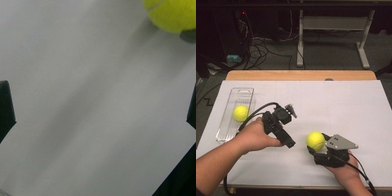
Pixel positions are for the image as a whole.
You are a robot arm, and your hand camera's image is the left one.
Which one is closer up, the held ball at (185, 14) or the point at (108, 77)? the held ball at (185, 14)
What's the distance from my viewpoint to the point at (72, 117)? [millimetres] about 199 mm
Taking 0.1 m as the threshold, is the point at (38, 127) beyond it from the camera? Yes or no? yes
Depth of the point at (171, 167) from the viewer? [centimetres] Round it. about 22 cm
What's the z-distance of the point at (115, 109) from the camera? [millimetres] about 203 mm
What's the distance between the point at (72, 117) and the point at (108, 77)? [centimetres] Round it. about 6 cm
